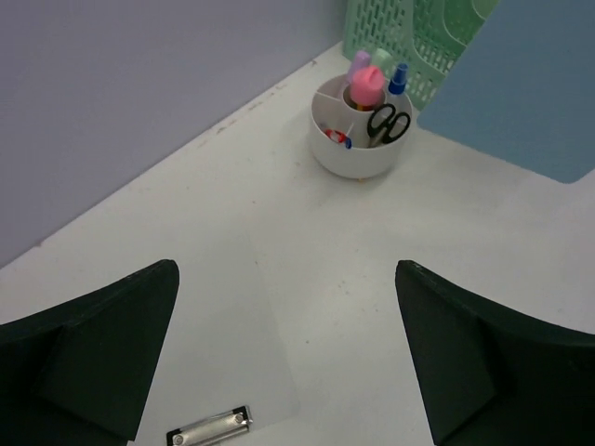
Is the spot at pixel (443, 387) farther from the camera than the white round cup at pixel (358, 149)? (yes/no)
No
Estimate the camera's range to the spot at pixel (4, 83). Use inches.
Approx. 14.5 inches
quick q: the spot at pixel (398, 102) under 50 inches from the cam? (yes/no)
Yes
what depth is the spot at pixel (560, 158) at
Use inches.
Approx. 16.3 inches
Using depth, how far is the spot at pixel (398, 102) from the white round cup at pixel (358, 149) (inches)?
Approx. 3.6 inches
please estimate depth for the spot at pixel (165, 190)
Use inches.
Approx. 22.2 inches
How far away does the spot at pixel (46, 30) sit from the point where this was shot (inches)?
Approx. 14.4 inches
